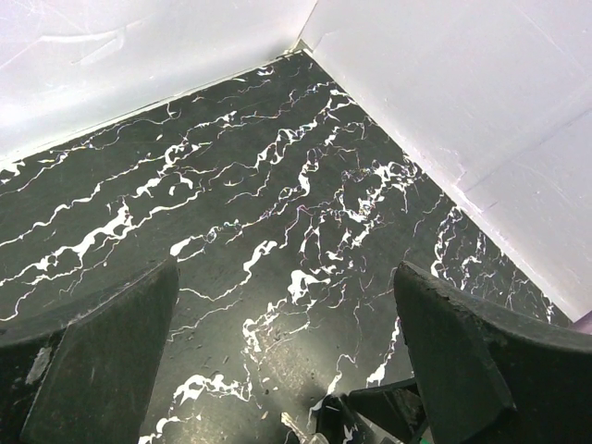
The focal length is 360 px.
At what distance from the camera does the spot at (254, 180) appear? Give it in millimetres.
429

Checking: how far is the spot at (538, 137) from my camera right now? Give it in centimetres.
52.6

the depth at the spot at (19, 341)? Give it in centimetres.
6.5

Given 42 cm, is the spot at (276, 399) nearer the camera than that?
Yes.

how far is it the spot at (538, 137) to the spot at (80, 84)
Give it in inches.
23.5

